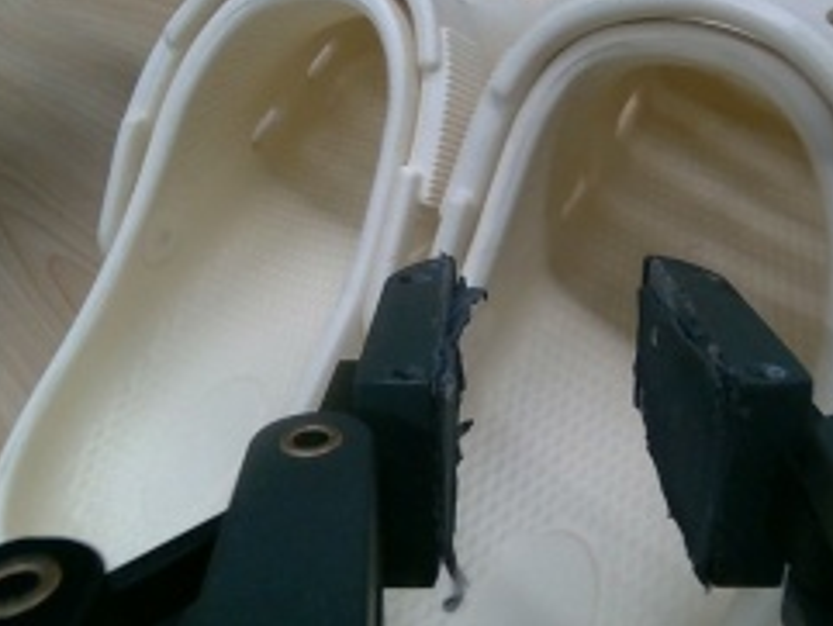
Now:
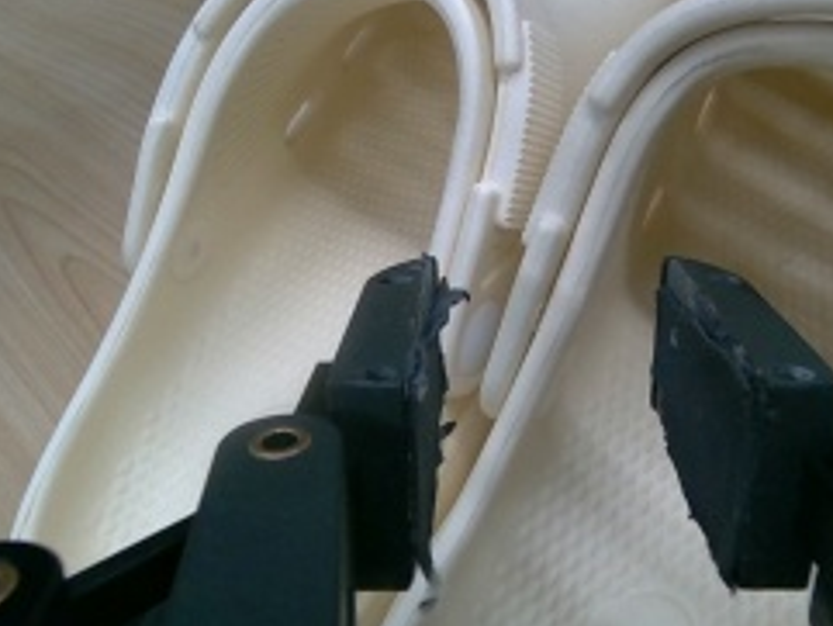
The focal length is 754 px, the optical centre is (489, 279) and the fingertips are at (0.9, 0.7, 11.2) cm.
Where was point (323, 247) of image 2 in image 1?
[284, 239]
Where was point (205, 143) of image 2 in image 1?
[174, 139]
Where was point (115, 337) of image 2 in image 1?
[87, 316]
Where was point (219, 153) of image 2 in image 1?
[187, 149]
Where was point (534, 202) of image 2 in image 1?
[448, 181]
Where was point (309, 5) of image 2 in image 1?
[265, 17]
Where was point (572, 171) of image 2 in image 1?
[478, 152]
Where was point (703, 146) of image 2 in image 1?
[625, 145]
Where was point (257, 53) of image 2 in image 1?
[220, 59]
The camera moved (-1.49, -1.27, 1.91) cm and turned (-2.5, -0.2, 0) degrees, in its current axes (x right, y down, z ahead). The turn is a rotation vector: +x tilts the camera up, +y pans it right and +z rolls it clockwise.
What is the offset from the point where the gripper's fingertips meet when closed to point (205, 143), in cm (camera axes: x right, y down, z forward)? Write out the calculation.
Match in image 1: (174, 139)
Lens distortion: small
Corrected for the turn = (174, 139) rotated by (2.5, 0.2, 0) degrees = (174, 105)
Parallax in y = 105 - 143 = -38 px
Pixels from centre = 105 - 279 = -174 px
Depth = (focal length * move down - pixels from centre * move ahead) / parallax = (754 * (-1.27) - (-174) * 1.91) / (-38) = (-957.58 - (-332.34)) / (-38) = -625.24 / (-38) = 16.5 cm
Right of the camera = (x - centre x) * depth / focal length = (205 - 489) * 16.5 / 754 = -6.2 cm
Down from the camera = (y - centre y) * depth / focal length = (143 - 279) * 16.5 / 754 = -3.0 cm
From the fingertips = (right, down, depth) - fingertips = (-6.2, -3.0, 16.5) - (0.9, 0.7, 11.2) = (-7.1, -3.7, 5.3) cm
If I closed now, would that point be between the fingertips? no
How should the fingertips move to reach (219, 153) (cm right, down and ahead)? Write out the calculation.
Match in image 1: (187, 149)
Lens distortion: small
Corrected for the turn = (187, 149) rotated by (2.5, 0.2, 0) degrees = (187, 115)
Parallax in y = 115 - 153 = -38 px
Pixels from centre = 115 - 279 = -164 px
Depth = (focal length * move down - pixels from centre * move ahead) / parallax = (754 * (-1.27) - (-164) * 1.91) / (-38) = (-957.58 - (-313.24)) / (-38) = -644.34 / (-38) = 17.0 cm
Right of the camera = (x - centre x) * depth / focal length = (219 - 489) * 17.0 / 754 = -6.1 cm
Down from the camera = (y - centre y) * depth / focal length = (153 - 279) * 17.0 / 754 = -2.8 cm
From the fingertips = (right, down, depth) - fingertips = (-6.1, -2.8, 17.0) - (0.9, 0.7, 11.2) = (-7.0, -3.5, 5.8) cm
If I closed now, would that point be between the fingertips? no
